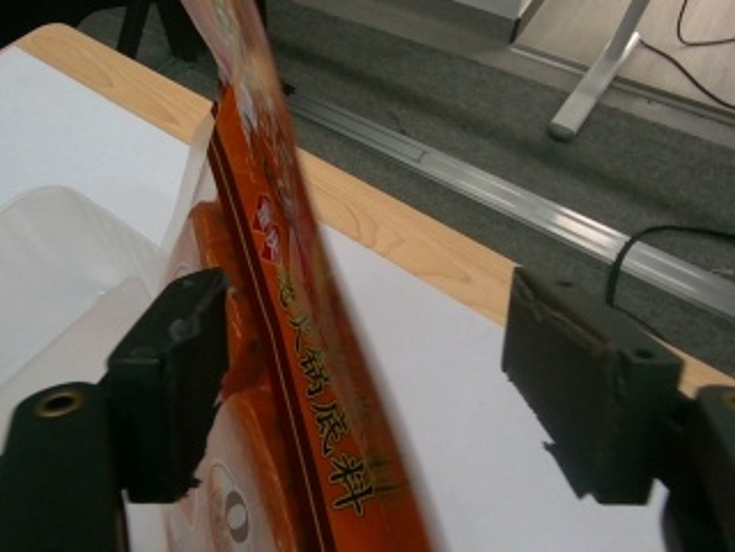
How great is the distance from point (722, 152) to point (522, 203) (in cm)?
55.1

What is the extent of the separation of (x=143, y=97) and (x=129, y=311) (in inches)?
10.87

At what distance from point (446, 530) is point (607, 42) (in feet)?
5.463

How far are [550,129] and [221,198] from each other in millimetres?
1324

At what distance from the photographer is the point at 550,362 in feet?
0.286

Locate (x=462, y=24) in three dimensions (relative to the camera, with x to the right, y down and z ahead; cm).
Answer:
(29.0, -77.6, 156.2)

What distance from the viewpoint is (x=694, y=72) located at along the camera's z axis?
149.4 centimetres

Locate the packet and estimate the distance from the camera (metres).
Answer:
(299, 346), 0.123 metres

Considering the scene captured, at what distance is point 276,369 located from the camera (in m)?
0.128

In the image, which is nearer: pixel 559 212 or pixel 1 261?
pixel 1 261

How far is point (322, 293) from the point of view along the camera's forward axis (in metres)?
0.114

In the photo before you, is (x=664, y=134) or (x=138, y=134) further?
(x=664, y=134)

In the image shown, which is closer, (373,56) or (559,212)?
(559,212)

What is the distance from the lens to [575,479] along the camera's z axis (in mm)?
81

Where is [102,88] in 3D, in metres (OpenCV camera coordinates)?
(-0.254, -0.180, 0.456)

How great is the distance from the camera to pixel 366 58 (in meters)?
1.494

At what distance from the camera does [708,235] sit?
1.190m

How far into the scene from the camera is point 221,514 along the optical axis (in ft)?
0.469
